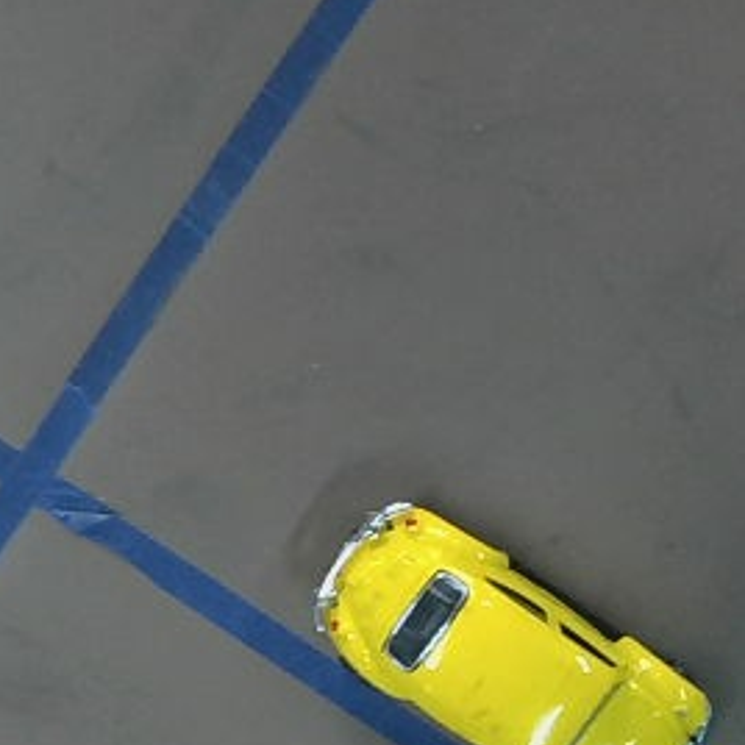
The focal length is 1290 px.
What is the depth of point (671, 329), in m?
0.337
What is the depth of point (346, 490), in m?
0.342
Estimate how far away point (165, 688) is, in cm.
35.0
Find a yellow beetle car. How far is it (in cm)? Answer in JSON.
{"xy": [426, 607], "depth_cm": 31.7}
